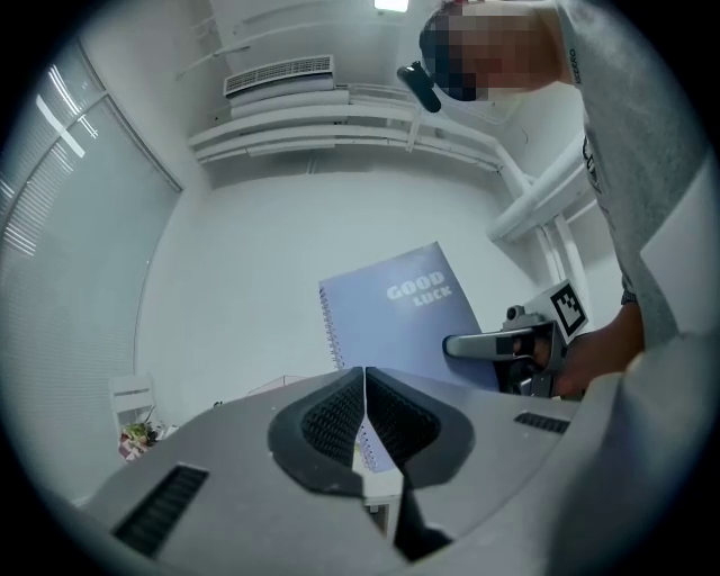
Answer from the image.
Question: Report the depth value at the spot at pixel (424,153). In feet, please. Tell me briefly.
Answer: It's roughly 4.8 ft from the lens.

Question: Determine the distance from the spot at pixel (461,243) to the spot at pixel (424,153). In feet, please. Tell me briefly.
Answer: Roughly 3.6 ft.

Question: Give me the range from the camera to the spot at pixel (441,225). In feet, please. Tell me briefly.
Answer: I'd estimate 3.9 ft.

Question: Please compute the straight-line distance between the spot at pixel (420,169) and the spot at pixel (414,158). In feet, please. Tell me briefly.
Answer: They're about 0.6 ft apart.

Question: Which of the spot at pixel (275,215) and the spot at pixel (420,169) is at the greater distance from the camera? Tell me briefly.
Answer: The spot at pixel (420,169) is the farther one.

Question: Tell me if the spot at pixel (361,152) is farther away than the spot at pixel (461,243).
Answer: Yes.

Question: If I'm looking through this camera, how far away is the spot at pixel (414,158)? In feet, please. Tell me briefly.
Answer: About 4.7 ft from the camera.

